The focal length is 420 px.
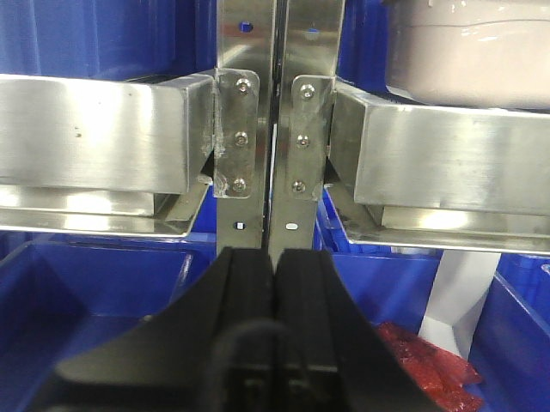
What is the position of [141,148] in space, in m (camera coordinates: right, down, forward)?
(-0.074, -0.023, 0.255)

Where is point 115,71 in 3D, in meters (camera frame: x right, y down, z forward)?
(-0.159, -0.124, 0.454)

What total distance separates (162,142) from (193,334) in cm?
19.6

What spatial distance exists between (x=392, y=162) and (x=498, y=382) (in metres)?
0.76

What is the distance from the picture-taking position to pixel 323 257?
0.11 m

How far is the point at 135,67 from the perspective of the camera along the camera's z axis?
51.6 cm

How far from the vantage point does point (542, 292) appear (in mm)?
842

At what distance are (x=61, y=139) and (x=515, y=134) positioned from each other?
10.73 inches

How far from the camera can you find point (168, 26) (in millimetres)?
619

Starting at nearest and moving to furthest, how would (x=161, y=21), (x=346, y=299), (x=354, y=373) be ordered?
(x=354, y=373), (x=346, y=299), (x=161, y=21)

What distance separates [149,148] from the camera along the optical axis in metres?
0.26

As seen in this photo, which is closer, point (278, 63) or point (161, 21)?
point (278, 63)

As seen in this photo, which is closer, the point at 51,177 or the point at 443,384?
the point at 51,177

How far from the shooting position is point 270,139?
39.9 cm

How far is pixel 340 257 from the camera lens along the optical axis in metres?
0.87

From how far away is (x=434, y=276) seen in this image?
0.87 meters

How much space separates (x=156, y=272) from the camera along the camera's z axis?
86.6 cm

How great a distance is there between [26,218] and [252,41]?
0.751 feet

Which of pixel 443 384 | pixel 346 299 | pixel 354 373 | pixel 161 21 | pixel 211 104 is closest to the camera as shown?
pixel 354 373

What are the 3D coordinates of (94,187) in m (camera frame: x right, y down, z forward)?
(-0.104, 0.000, 0.259)

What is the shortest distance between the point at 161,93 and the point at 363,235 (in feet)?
0.65

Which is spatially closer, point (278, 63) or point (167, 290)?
point (278, 63)

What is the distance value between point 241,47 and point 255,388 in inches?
13.56
